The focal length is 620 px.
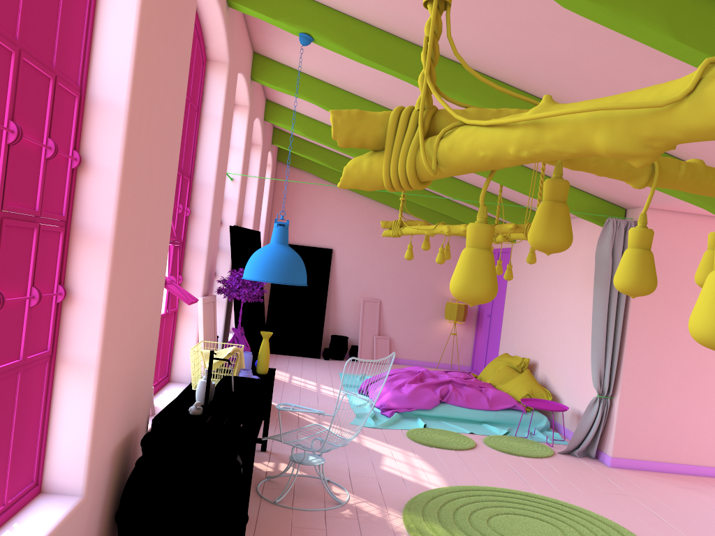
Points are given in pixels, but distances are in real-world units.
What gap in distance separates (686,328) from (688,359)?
0.36m

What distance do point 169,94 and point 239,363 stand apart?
2.23m

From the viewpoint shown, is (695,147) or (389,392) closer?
(695,147)

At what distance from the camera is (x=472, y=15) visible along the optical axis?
415cm

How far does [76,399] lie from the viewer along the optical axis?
2806 mm

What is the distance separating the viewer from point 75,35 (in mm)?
2648

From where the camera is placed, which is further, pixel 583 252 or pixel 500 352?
pixel 500 352

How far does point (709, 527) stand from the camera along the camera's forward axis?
5.38 meters

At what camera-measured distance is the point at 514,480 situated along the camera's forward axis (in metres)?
6.06

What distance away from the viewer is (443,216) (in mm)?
12689

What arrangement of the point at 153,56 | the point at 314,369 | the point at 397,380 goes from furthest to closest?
the point at 314,369
the point at 397,380
the point at 153,56

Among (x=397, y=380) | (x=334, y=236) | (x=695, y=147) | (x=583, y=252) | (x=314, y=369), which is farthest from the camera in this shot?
(x=334, y=236)

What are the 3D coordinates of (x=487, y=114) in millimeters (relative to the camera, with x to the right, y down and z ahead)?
(296, -366, 1413)

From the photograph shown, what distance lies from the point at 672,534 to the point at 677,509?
2.50 feet

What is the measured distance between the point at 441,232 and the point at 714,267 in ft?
18.1

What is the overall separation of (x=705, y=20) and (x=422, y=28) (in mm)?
2098

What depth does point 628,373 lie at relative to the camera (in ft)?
22.7

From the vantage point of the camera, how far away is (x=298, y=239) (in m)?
12.6

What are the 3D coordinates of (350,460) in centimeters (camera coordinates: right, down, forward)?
(-6, 182, 606)

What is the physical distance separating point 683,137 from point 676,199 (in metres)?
5.96

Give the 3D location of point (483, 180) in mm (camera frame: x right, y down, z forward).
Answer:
(1744, -1312, 8570)

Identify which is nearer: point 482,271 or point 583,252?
point 482,271

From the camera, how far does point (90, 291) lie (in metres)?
2.80
